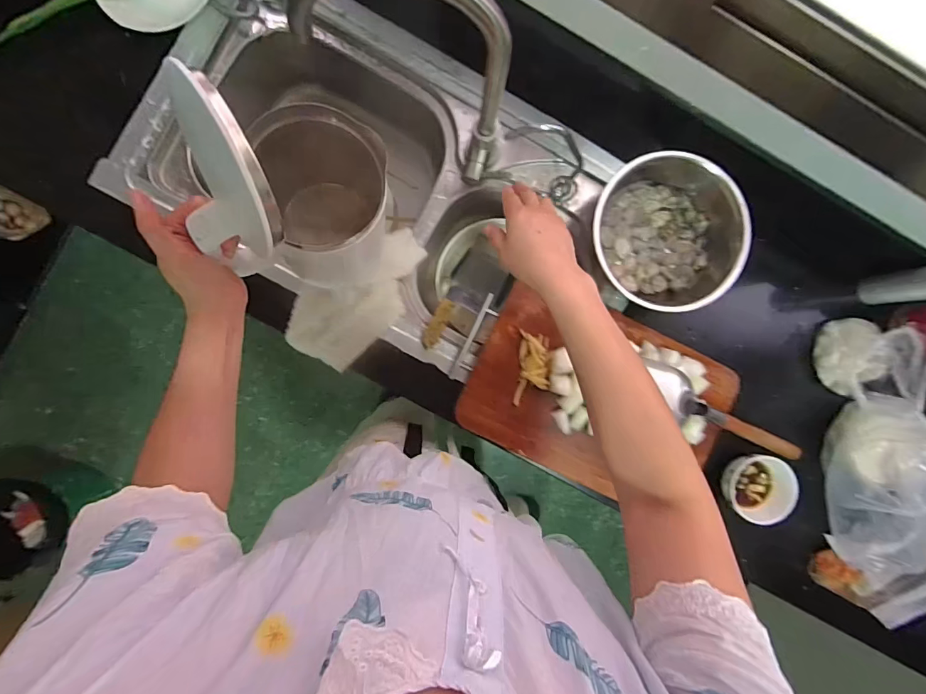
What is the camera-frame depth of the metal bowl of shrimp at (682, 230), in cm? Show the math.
Edges: (671, 150), (671, 312)
Actual span across the line of sight ≈ 24.7 cm
Span in pixels = 312 - 150 = 162 px
Focal length ≈ 440 px
Depth = focal length × actual span / span in pixels = 440 × 24.7 / 162 = 67.1 cm
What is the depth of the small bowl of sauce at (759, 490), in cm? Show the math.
Edges: (720, 490), (799, 490)
Actual span across the line of sight ≈ 12.3 cm
Span in pixels = 799 - 720 = 79 px
Depth = focal length × actual span / span in pixels = 440 × 12.3 / 79 = 68.5 cm
